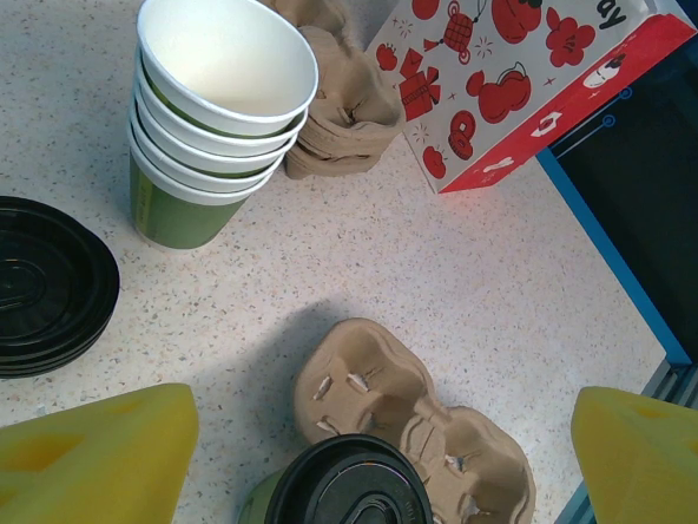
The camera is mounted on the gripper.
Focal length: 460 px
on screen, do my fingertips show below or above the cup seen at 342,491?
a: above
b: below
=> a: above
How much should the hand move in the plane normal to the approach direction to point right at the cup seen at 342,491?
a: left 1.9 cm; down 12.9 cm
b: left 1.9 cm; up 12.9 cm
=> a: left 1.9 cm; down 12.9 cm
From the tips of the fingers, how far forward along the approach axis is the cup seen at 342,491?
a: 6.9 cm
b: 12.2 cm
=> a: 6.9 cm
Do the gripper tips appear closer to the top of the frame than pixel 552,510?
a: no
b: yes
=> b: yes
